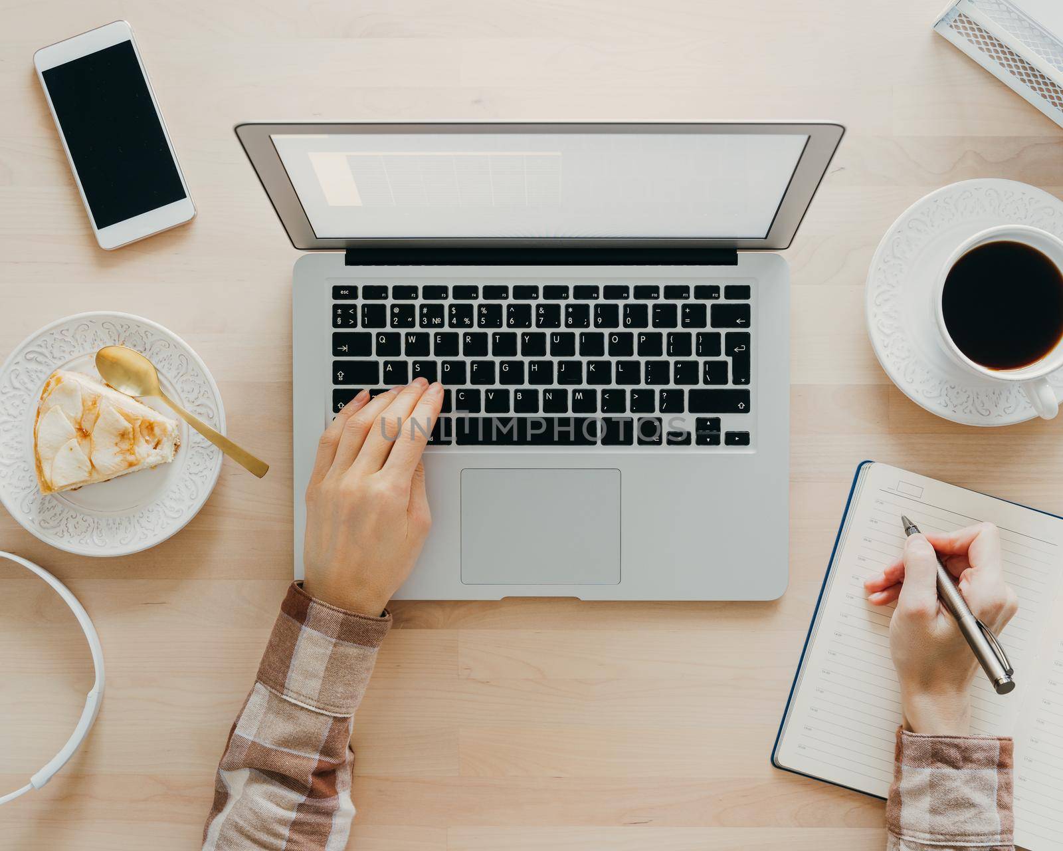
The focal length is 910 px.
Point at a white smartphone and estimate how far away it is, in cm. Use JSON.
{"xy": [114, 135], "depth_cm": 60.8}
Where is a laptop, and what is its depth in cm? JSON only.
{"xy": [559, 340], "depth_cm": 57.5}
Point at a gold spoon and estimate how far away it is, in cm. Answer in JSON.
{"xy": [147, 384], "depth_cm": 57.7}
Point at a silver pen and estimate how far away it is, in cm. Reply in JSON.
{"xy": [970, 625], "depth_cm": 55.3}
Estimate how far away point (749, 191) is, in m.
0.529
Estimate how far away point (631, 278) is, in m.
0.575
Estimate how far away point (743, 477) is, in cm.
57.8
